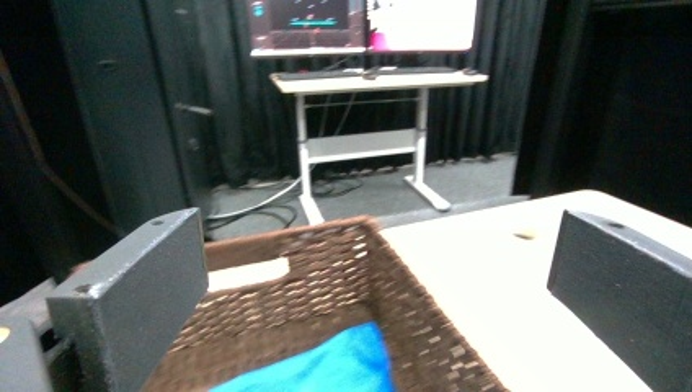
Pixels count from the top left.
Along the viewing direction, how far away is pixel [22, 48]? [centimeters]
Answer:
102.4 centimeters.
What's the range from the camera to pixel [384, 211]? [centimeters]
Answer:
207.7 centimeters.
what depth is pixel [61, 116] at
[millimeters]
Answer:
1113 millimeters.
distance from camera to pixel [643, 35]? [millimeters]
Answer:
1349 millimeters.
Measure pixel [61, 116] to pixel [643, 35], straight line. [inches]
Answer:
82.3 inches.
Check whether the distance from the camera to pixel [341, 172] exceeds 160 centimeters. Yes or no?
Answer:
Yes.
